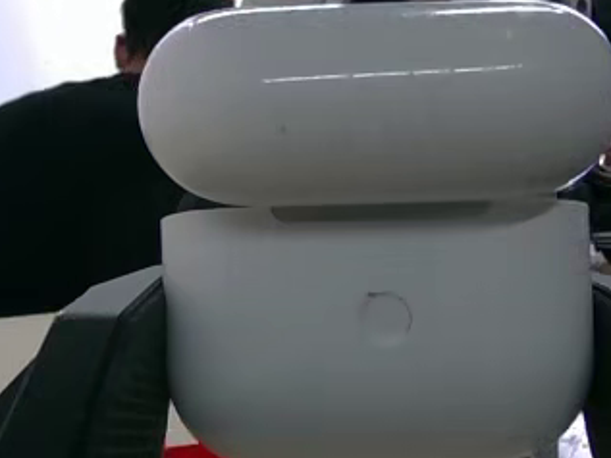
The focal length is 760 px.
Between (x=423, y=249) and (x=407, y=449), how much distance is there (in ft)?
0.076

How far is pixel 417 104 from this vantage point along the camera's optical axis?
0.078 m

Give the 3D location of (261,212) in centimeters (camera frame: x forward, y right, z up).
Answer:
(8.8, -0.5, 0.2)

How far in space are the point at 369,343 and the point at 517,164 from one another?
25 mm

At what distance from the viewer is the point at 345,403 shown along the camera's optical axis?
85mm

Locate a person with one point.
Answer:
(62, 195)

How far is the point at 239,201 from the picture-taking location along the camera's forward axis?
0.281ft

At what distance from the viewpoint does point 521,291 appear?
84 millimetres

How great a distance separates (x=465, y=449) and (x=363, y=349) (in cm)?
1.7

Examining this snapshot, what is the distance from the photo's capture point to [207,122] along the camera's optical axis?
0.080 m

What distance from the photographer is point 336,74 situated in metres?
0.079

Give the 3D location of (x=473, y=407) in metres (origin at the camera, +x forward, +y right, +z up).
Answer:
(0.084, 0.019, -0.020)

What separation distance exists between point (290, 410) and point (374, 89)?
37mm

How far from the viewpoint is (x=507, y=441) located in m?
0.086

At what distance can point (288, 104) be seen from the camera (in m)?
0.079
